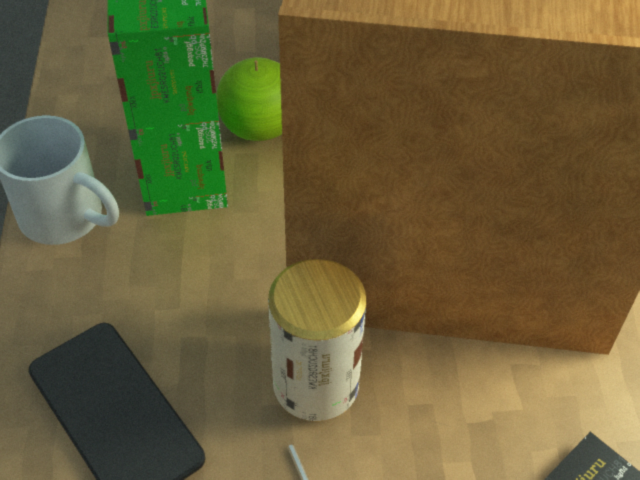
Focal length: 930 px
I want to know how far the phone at 115,410 is from the box at 169,102. Measure in cm.
23.9

From the camera, how far is the box at 169,102? Measure in cm.
72.1

Tell which is farther away: the point at 519,160 or the mug at 58,194.
mug at 58,194

If you stretched a string from the mug at 58,194 straight to the can at 316,338, how long would it be? Measure in cm.
27.9

What is the true 3D distance from the point at 459,377 to the point at 439,313? Measure in cm.
5.2

Please report the distance between the lens and the can at 316,338. Measure in cm.
60.4

The phone at 115,410 closer than 34 centimetres to the lens? Write 1 for yes and 0 for no.
0

Could you tell me how far apart the point at 379,268 and the point at 91,40 really are? Measure in cm.
46.1

